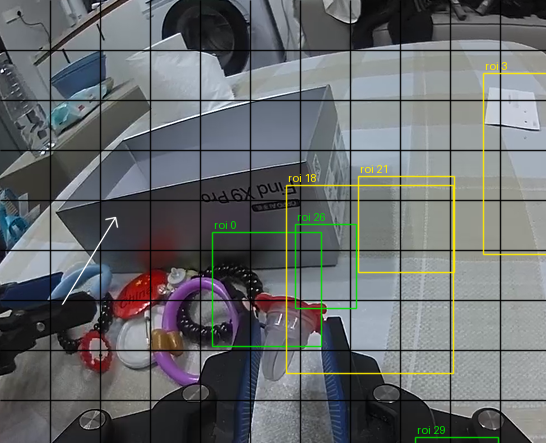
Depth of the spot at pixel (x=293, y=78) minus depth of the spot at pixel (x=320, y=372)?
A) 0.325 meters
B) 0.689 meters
A
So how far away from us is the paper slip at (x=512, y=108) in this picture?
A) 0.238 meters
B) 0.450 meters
A
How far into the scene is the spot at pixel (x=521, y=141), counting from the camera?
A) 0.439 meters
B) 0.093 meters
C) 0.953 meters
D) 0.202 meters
D
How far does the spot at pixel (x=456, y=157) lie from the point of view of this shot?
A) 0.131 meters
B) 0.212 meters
B
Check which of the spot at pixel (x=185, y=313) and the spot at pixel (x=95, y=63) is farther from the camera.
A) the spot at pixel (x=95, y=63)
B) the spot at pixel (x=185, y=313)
A
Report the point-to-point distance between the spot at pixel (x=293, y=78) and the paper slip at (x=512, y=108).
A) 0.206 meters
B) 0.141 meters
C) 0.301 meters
C
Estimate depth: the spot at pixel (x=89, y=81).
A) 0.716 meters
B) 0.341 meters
A
